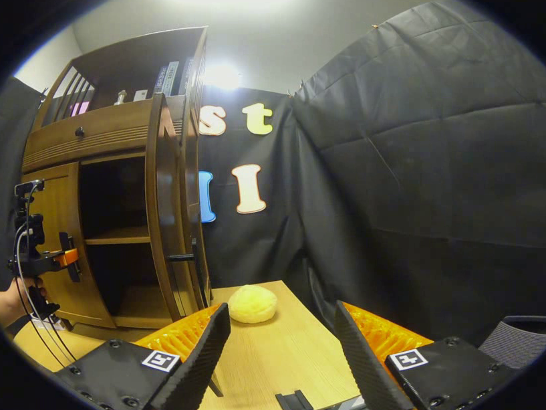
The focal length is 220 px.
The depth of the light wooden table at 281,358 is 16.8 inches.
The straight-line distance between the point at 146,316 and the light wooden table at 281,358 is 15.8 inches.
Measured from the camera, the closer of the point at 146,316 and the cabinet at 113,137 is the cabinet at 113,137.
